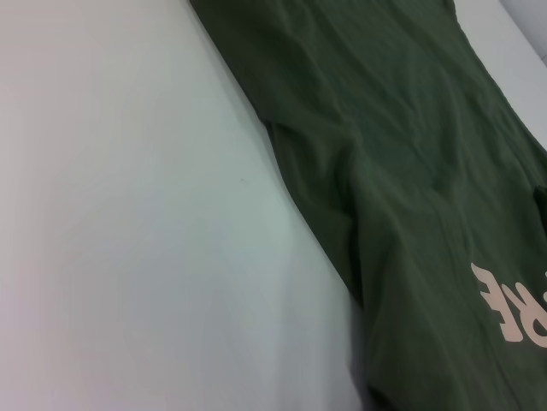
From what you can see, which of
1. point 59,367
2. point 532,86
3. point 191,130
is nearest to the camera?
point 59,367

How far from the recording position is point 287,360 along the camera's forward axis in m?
0.218

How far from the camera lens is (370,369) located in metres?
0.241

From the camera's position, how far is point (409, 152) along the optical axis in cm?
39.6

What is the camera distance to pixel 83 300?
0.588 ft

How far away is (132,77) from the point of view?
0.258 meters

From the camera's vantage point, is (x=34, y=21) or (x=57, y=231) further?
(x=34, y=21)

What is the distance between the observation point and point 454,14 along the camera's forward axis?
0.717m

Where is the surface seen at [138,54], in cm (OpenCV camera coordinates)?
(-6.7, -8.0, 27.2)

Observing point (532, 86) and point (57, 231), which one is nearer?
point (57, 231)

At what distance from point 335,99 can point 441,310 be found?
0.443 feet

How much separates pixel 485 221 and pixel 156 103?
27.4 centimetres

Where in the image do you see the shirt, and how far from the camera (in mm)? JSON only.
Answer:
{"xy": [409, 155], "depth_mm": 393}

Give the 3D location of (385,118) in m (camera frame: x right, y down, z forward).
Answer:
(0.091, -0.070, 0.405)

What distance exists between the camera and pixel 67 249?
18.6 centimetres

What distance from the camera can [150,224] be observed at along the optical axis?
215mm

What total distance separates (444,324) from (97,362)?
0.185 m

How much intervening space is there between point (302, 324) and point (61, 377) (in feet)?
0.354
